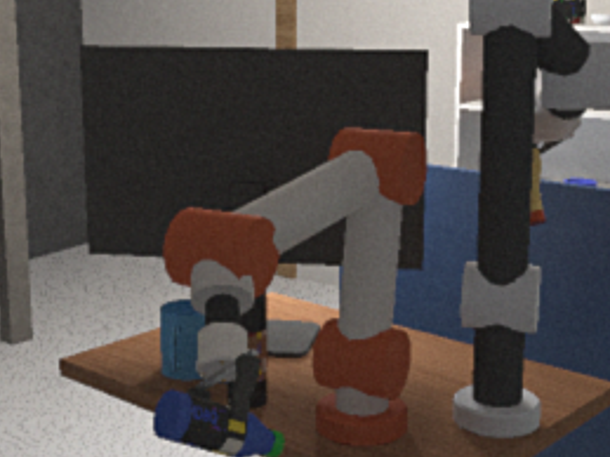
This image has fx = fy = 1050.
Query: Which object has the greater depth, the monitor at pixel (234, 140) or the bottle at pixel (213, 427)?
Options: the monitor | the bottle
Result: the monitor
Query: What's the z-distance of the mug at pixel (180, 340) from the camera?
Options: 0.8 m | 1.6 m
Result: 1.6 m
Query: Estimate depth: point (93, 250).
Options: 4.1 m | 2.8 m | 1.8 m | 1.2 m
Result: 1.8 m
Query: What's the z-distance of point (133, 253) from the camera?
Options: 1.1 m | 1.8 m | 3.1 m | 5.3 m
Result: 1.8 m
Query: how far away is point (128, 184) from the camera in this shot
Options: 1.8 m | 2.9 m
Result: 1.8 m
